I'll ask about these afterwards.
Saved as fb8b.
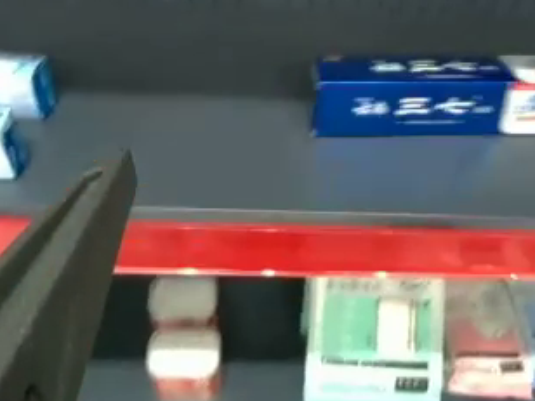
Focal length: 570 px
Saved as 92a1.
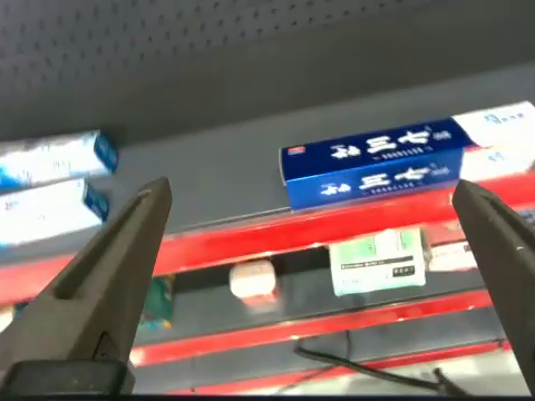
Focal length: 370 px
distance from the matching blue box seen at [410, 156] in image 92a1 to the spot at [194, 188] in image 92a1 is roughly 21.7 cm
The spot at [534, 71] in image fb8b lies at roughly 42.9 cm from the camera.
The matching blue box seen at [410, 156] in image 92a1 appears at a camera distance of 29.1 cm.
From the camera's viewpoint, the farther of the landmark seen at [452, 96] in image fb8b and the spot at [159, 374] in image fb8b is the spot at [159, 374] in image fb8b.
